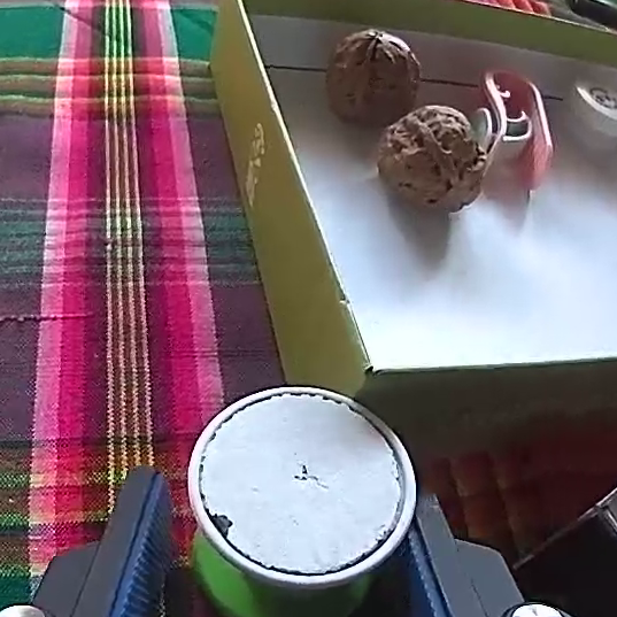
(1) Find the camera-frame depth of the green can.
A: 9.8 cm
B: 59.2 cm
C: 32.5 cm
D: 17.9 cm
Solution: A
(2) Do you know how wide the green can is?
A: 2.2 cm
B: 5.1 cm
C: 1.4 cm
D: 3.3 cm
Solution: D
